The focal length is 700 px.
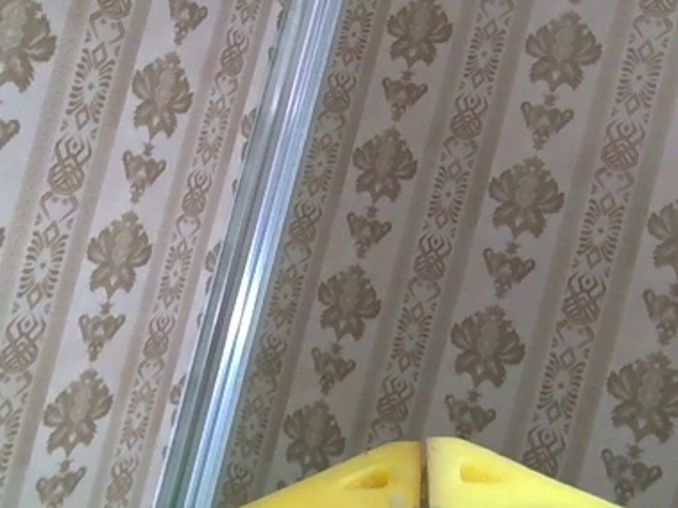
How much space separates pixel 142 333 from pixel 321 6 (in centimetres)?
35.2

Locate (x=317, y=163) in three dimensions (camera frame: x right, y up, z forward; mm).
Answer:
(-20, 90, 699)

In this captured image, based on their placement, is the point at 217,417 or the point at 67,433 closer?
the point at 67,433

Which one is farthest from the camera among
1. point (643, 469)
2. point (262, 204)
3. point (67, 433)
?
point (262, 204)

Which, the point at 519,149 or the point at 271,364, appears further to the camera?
the point at 271,364

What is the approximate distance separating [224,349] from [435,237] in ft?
0.770

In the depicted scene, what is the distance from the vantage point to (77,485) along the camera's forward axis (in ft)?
2.045

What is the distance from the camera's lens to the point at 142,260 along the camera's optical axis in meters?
0.617

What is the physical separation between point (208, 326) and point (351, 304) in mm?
145

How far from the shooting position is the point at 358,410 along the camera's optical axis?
662mm

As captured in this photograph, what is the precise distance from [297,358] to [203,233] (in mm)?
152

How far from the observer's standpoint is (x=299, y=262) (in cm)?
70.0

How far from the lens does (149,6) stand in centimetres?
54.8

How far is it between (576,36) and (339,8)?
0.793 ft

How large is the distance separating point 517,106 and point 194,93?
285 mm

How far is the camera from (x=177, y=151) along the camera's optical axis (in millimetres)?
617

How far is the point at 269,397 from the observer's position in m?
0.707

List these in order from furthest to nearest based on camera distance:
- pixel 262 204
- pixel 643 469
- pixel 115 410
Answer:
pixel 262 204
pixel 115 410
pixel 643 469

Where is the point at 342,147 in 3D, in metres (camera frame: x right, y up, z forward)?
(0.005, 0.105, 0.687)

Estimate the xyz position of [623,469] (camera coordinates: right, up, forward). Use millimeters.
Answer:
(231, -175, 550)

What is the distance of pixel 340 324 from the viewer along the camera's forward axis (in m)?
0.676

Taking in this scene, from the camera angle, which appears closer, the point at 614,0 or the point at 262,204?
the point at 614,0

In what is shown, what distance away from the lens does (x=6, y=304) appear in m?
0.515
